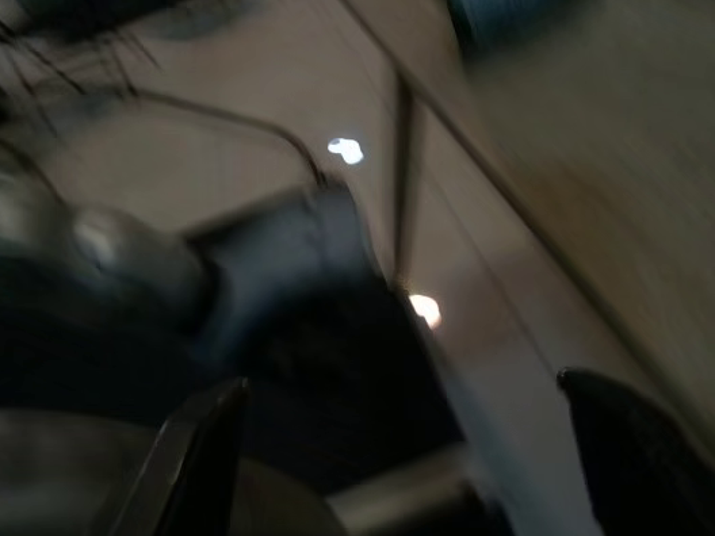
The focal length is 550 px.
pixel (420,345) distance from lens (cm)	91
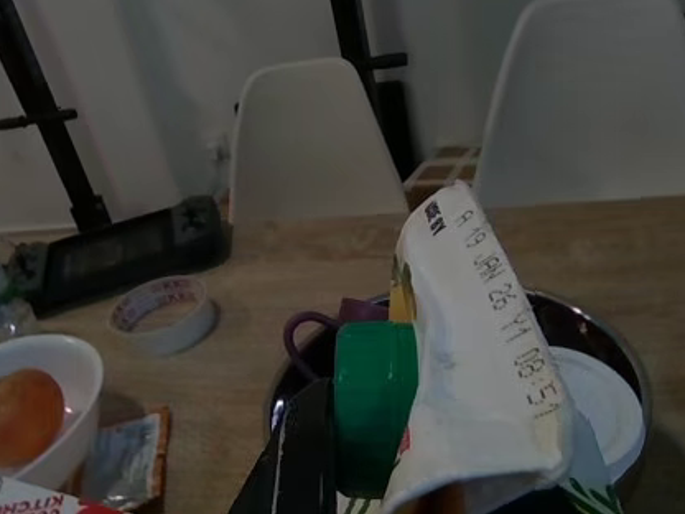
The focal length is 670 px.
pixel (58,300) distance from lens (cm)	63
